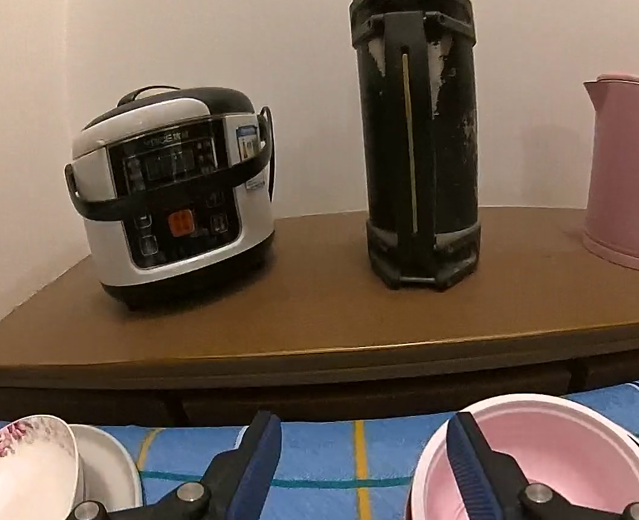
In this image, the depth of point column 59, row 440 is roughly 19.2 cm.
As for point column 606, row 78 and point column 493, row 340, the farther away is point column 606, row 78.
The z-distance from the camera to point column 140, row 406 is 28.6 cm.
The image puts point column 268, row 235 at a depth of 39.2 cm.
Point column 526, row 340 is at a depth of 23.5 cm.
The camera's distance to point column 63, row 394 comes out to 29.0 cm.
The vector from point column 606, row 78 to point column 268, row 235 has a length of 43.5 cm.
